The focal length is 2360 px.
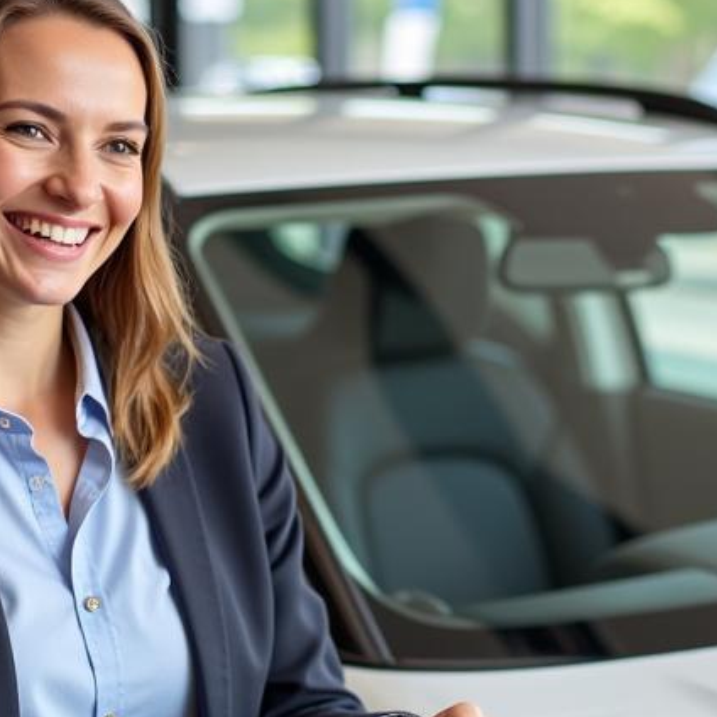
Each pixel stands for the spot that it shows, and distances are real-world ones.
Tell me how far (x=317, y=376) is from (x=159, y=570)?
50.1 inches

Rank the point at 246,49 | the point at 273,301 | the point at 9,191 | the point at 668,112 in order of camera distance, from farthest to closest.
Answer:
1. the point at 246,49
2. the point at 668,112
3. the point at 273,301
4. the point at 9,191

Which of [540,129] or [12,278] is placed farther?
[540,129]

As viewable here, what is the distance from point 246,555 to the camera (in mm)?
1926

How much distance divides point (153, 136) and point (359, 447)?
123 cm

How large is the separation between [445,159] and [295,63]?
22.7ft

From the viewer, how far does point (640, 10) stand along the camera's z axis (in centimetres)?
822

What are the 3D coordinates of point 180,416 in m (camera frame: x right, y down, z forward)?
(-0.14, 0.05, 1.92)

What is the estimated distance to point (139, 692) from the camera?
1823mm

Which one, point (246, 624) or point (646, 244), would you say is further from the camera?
point (646, 244)

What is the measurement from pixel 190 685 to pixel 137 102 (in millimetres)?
467

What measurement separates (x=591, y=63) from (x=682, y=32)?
0.44 metres

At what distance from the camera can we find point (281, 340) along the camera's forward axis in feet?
9.86

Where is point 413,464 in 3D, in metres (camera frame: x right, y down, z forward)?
(0.07, 0.14, 3.16)

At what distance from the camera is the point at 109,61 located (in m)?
1.88

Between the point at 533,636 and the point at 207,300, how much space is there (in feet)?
1.81

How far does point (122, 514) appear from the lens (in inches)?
73.4

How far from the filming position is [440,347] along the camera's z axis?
3.30 metres

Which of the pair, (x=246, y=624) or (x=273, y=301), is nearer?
(x=246, y=624)

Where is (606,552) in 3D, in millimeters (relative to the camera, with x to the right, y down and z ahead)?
(317, 248, 3008)

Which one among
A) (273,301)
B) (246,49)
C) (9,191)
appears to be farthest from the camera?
(246,49)

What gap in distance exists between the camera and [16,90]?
1843 mm

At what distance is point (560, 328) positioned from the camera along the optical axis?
11.7ft
